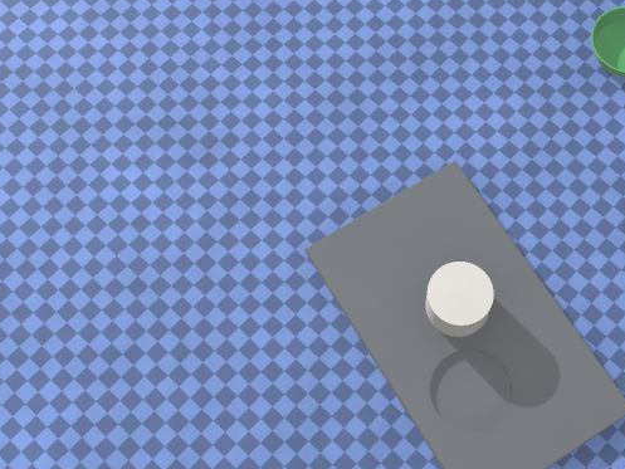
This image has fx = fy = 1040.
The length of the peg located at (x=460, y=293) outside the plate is 1.1 inches.
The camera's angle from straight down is 20°.
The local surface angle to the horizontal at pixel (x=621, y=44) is 0°.
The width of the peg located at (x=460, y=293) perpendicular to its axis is 1.6 inches.
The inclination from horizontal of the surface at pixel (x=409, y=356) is 0°.
